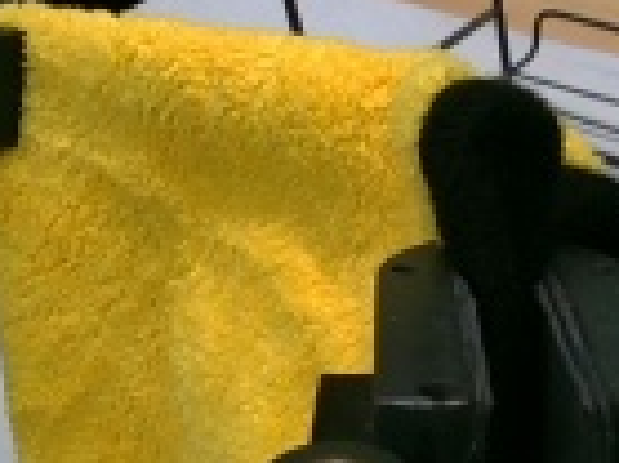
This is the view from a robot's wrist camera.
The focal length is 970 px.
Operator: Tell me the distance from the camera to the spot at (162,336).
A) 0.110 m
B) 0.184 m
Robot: B
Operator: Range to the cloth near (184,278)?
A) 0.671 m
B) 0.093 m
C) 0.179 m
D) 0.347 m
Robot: C
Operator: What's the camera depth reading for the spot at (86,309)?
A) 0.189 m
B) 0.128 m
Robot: A
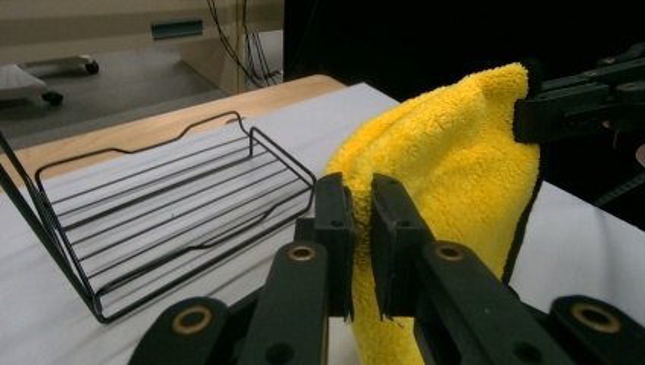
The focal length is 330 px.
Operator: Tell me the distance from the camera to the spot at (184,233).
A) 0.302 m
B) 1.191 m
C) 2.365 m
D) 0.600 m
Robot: A
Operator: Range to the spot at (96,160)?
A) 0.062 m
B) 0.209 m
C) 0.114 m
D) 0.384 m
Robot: D
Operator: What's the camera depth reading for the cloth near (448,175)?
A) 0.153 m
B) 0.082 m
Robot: A
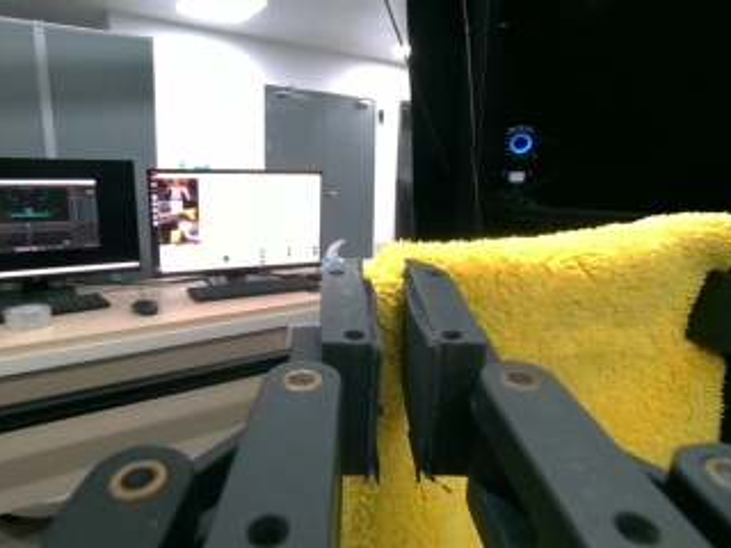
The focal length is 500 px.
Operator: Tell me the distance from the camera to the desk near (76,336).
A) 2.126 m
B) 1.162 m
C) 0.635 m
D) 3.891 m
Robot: B
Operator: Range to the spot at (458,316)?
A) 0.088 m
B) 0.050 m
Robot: A
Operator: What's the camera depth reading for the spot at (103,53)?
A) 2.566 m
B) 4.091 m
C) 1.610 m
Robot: C
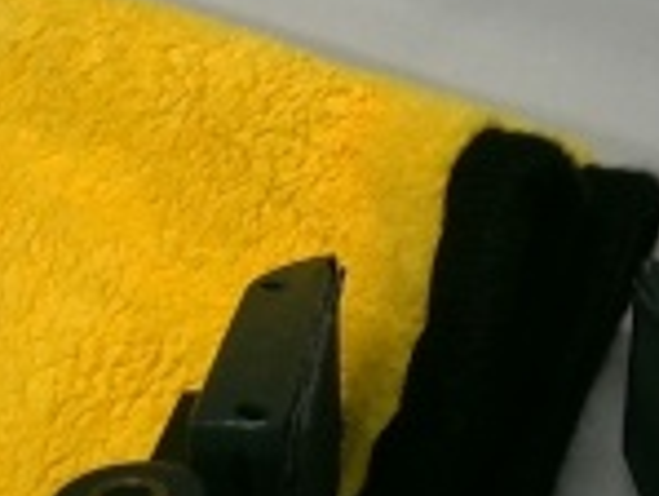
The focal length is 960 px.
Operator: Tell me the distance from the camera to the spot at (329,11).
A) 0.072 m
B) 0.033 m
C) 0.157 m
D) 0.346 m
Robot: C
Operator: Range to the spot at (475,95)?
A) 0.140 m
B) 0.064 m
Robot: A
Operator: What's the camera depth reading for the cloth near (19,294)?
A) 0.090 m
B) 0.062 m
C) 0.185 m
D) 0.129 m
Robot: D
